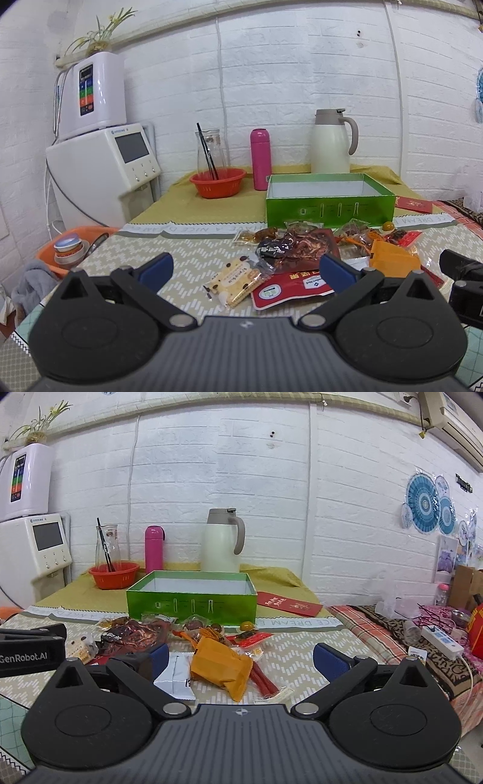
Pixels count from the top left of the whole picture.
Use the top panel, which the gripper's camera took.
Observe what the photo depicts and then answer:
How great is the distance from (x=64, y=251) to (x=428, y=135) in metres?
1.399

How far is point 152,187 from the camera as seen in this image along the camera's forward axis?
0.883 metres

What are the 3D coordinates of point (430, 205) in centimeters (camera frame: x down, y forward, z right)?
(1.6, 47.8, 50.7)

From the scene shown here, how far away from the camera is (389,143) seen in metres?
0.717

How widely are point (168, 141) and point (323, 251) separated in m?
0.723

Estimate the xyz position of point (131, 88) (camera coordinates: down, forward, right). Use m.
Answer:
(-0.459, 0.756, -0.484)

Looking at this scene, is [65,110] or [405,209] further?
[65,110]

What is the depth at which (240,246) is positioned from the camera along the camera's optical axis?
1.355ft

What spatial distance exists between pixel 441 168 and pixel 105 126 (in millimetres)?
1323

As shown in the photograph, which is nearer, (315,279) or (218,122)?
(315,279)

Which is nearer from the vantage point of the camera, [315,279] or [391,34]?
[315,279]

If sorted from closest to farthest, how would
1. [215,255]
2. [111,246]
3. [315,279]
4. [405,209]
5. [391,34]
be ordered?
[315,279]
[215,255]
[111,246]
[405,209]
[391,34]

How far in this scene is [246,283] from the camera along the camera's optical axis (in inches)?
11.04

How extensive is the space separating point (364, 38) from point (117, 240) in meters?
1.022

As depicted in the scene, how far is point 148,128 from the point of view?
79.1 centimetres

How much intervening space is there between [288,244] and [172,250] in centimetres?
22.0

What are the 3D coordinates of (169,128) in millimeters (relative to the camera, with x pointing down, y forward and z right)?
(-278, 800, -308)

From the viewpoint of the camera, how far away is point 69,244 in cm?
54.9

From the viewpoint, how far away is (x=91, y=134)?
0.584 metres

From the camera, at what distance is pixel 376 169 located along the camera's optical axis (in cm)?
73.2

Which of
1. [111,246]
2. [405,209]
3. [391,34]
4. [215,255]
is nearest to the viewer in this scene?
[215,255]

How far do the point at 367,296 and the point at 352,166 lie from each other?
779 mm

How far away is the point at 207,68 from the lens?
0.709 m
